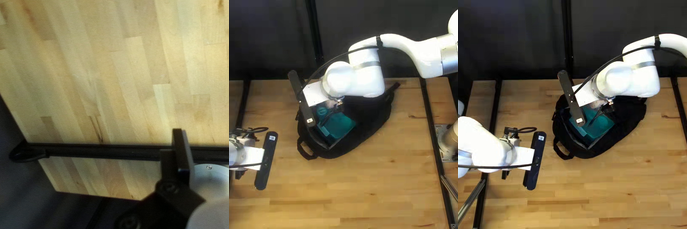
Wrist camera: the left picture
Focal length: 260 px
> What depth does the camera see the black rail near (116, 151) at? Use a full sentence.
From where the picture was taken, the black rail near (116, 151) is about 487 millimetres away.
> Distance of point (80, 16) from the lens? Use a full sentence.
The range from the camera to point (80, 16) is 393 millimetres.
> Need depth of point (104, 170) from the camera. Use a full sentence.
The camera sees point (104, 170) at a depth of 560 millimetres.
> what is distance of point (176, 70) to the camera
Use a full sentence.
Relative to the camera, point (176, 70) sits at a depth of 367 millimetres.
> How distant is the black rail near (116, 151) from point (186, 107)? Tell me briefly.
Straight-line distance, point (186, 107) to the black rail near (116, 151): 163 millimetres.
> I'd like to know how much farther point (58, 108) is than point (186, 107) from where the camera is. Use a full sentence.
The range offset of point (58, 108) beyond point (186, 107) is 123 millimetres.
